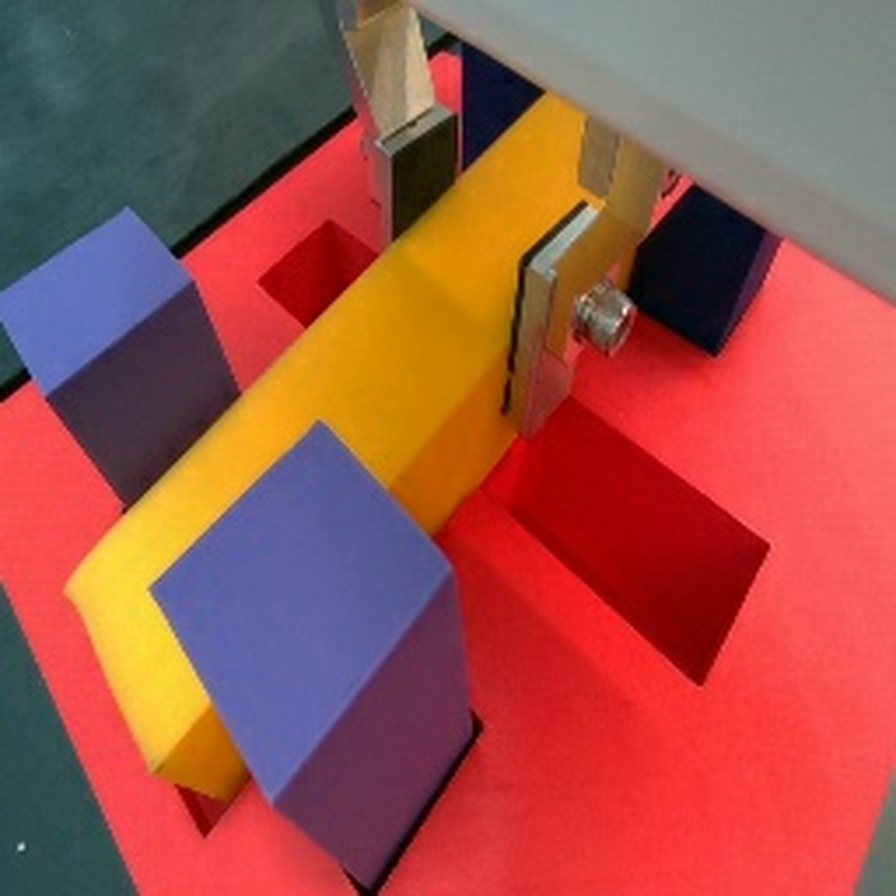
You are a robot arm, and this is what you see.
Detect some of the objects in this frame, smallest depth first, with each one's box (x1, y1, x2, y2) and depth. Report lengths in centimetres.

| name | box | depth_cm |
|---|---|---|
| purple block | [154, 424, 472, 886] | 7.2 |
| purple block | [0, 210, 238, 504] | 10.3 |
| red board with holes | [0, 130, 896, 896] | 16.1 |

